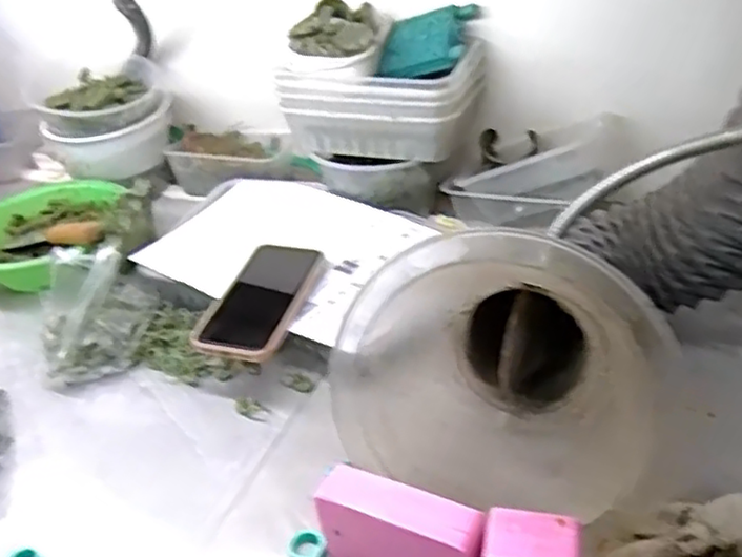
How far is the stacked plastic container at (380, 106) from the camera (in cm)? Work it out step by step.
Opposite edges: (280, 110), (484, 79)
True size across the view ≈ 23.6 cm
Size in pixels = √((484 - 280)² + (110 - 79)²) = 206 px
Focal length ≈ 720 px
Distance = focal length × true size / size in pixels = 720 × 23.6 / 206 = 82.5 cm
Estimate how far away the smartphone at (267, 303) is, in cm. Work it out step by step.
Opposite edges: (296, 247), (223, 356)
True size across the view ≈ 12.2 cm
Size in pixels = √((296 - 223)² + (356 - 247)²) = 131 px
Distance = focal length × true size / size in pixels = 720 × 12.2 / 131 = 67.1 cm
